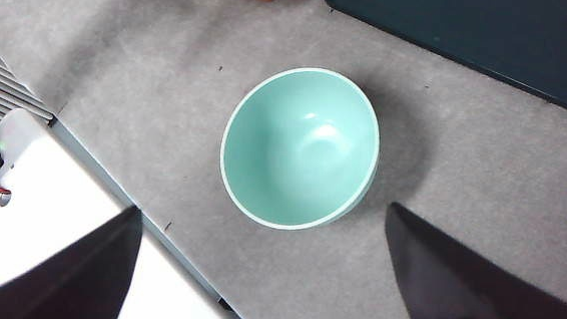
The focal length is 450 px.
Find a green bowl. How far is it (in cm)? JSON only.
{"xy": [301, 140], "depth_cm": 37.3}
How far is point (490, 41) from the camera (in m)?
0.34
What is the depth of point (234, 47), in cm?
45.0
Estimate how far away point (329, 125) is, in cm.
36.6
